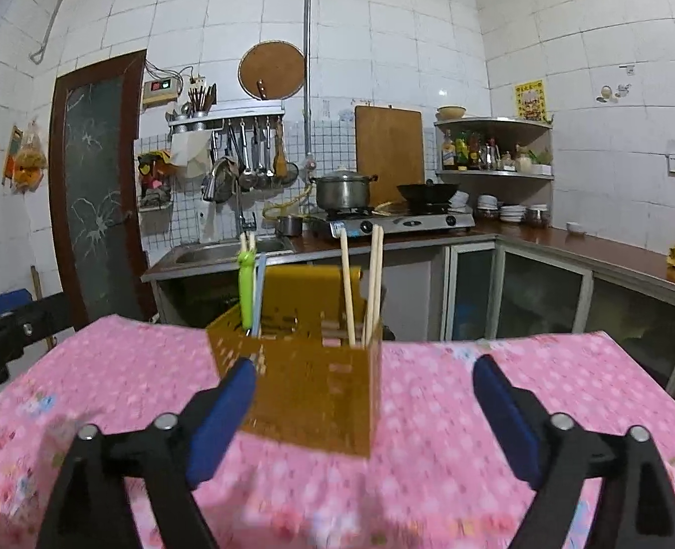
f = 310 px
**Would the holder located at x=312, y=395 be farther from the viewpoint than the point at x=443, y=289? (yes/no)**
no

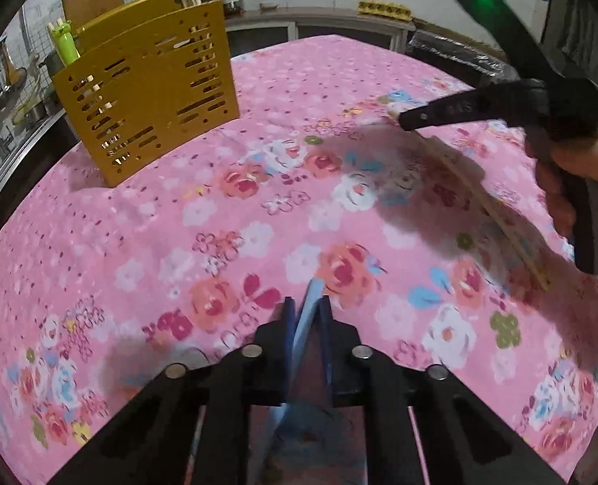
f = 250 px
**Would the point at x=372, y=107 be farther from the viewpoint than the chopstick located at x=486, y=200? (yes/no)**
yes

